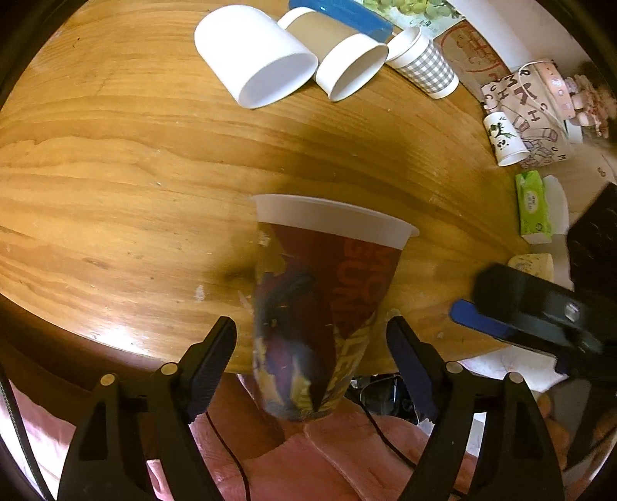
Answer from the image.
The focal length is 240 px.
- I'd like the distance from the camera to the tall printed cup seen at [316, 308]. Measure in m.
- I'd say 0.078 m.
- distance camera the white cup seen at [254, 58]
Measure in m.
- 0.101 m, roughly.
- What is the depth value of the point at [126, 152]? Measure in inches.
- I'd estimate 4.7 in.
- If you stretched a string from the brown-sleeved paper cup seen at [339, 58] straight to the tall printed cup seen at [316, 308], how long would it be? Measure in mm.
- Straight line: 163 mm.
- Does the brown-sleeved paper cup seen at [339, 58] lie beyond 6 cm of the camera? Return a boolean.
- True
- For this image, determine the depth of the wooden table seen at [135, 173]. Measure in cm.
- 12.2 cm from the camera.
